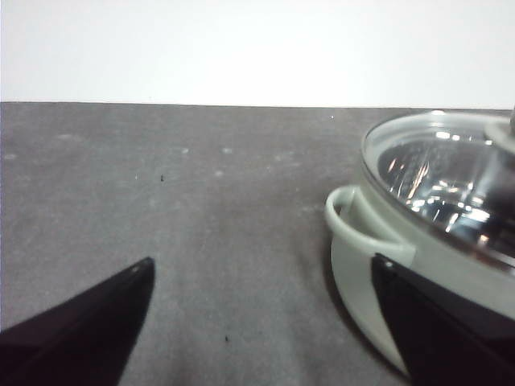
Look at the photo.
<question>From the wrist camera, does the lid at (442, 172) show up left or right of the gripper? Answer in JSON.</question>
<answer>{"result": "right"}</answer>
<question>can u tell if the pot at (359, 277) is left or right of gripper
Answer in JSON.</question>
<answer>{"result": "right"}</answer>
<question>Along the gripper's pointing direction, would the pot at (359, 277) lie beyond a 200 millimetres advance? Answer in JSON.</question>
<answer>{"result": false}</answer>
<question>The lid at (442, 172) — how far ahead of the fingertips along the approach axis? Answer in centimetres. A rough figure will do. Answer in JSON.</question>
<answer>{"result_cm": 24}</answer>
